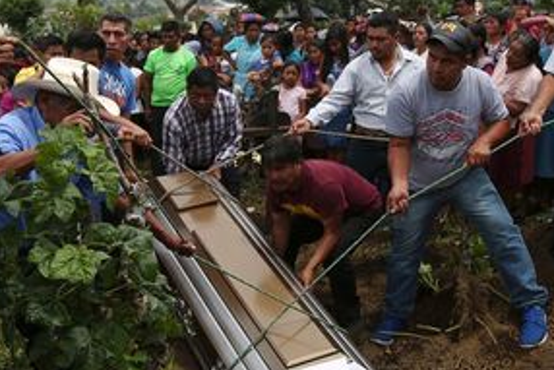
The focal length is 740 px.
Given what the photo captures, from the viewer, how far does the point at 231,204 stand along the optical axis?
5083 mm

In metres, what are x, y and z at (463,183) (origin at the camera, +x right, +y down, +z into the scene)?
(1.08, -0.01, 4.24)

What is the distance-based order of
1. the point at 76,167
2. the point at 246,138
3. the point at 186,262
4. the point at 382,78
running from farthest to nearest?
the point at 246,138 → the point at 382,78 → the point at 186,262 → the point at 76,167

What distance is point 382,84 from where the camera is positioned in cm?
561

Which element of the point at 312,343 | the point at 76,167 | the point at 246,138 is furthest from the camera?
the point at 246,138

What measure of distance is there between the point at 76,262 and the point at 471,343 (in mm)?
2722

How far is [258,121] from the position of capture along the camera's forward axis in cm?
797

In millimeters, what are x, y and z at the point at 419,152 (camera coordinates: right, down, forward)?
(838, -196, 4325)

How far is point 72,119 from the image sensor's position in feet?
10.6

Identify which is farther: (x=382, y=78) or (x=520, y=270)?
(x=382, y=78)

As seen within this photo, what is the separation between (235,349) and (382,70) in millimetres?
2651

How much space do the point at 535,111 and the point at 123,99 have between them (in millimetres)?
3876

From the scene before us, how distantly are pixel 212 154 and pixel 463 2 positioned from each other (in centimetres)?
419

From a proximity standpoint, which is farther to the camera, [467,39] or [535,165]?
[535,165]

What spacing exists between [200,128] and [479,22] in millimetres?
3409

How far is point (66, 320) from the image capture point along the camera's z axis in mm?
2589

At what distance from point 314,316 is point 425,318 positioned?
45.9 inches

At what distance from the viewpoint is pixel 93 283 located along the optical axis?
2704 mm

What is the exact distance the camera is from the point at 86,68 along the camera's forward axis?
11.2ft

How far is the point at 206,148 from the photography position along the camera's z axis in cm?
571

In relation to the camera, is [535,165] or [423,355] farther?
[535,165]

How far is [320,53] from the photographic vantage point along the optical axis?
8.22 m

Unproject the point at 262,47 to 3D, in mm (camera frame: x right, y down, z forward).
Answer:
(-185, -1792, 9560)
